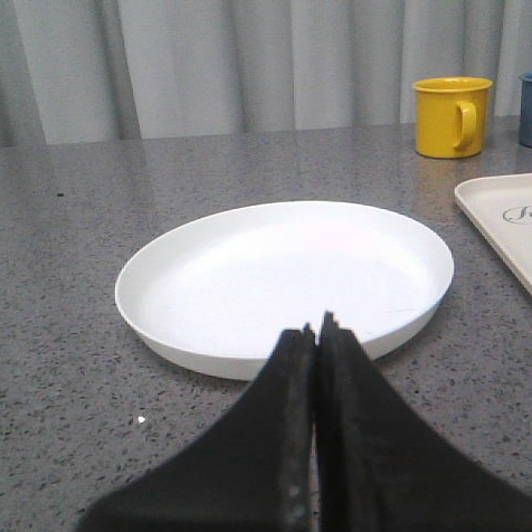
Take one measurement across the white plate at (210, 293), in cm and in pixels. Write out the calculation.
True size ≈ 17.4 cm
Edges: (122, 314), (452, 258)
Size in the image = √((452 − 122)² + (314 − 258)²) = 335 px
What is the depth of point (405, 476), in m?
0.066
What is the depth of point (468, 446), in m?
0.202
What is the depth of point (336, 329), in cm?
11.8
